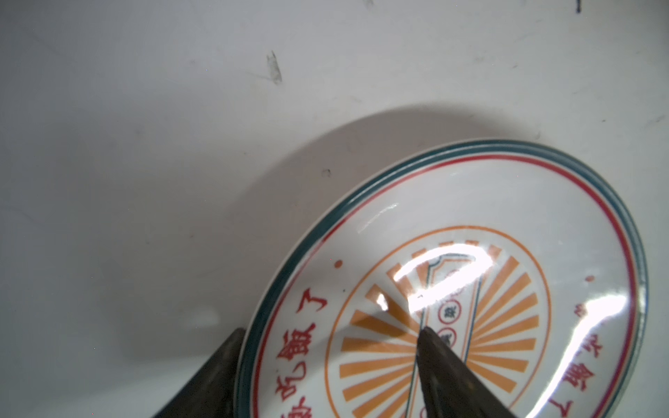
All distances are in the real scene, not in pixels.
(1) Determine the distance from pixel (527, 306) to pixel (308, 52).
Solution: roughly 5.3 in
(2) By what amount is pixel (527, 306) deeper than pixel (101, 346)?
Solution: roughly 0.8 in
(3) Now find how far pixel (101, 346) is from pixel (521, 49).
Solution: roughly 7.6 in
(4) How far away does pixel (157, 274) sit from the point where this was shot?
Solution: roughly 3.3 in
